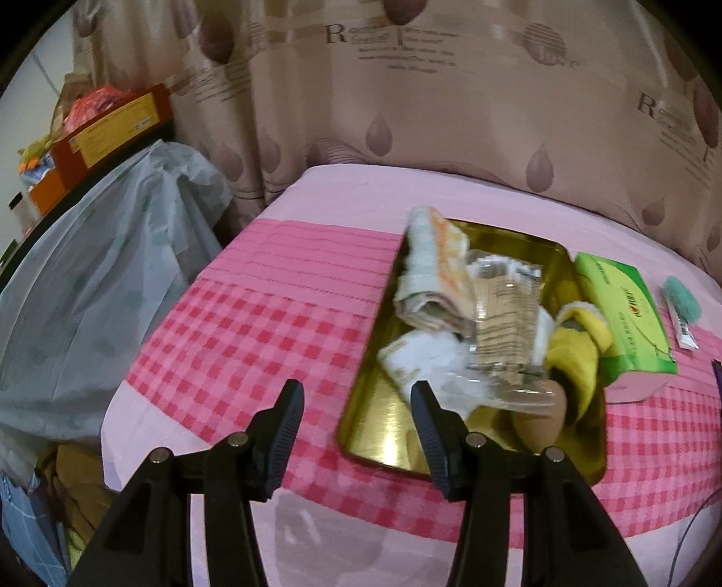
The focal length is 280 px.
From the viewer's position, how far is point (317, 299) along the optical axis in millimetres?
276

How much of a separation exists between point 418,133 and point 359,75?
14.9 cm

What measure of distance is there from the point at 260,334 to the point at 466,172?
1.382 ft

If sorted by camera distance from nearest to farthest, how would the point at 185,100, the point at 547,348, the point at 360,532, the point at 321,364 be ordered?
the point at 360,532 < the point at 547,348 < the point at 321,364 < the point at 185,100

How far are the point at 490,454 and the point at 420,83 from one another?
47.5 centimetres

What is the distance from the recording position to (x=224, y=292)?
295 millimetres

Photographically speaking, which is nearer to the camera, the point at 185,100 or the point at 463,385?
the point at 463,385

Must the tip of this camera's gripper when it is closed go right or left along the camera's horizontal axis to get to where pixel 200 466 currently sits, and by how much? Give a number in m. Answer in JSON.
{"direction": "left", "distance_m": 0.048}

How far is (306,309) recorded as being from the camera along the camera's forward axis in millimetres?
269

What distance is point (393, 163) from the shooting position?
0.471 metres

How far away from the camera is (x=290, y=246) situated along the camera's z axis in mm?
339

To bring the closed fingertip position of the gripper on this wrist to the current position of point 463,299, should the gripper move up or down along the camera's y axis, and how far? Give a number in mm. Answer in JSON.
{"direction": "up", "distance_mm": 42}

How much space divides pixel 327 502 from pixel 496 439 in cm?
12.8

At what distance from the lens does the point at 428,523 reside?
140 mm

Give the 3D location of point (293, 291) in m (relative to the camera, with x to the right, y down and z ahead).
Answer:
(-0.066, -0.018, 0.286)

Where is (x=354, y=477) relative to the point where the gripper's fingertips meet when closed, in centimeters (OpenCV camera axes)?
(-0.1, 8.2, 3.6)

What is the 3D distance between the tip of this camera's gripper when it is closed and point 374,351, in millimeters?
62

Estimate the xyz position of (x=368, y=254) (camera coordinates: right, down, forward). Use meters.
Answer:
(0.013, -0.061, 0.314)

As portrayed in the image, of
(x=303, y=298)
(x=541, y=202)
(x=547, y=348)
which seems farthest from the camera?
(x=541, y=202)

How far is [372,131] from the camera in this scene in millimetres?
432

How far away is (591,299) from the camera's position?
0.577 feet

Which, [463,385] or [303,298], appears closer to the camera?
[463,385]

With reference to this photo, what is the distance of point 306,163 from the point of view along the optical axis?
1.704 feet

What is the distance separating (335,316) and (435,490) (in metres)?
0.174

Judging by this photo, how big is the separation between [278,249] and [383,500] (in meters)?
0.299

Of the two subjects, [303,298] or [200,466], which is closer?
[200,466]

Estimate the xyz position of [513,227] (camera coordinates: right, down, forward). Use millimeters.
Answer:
(218, -113, 331)
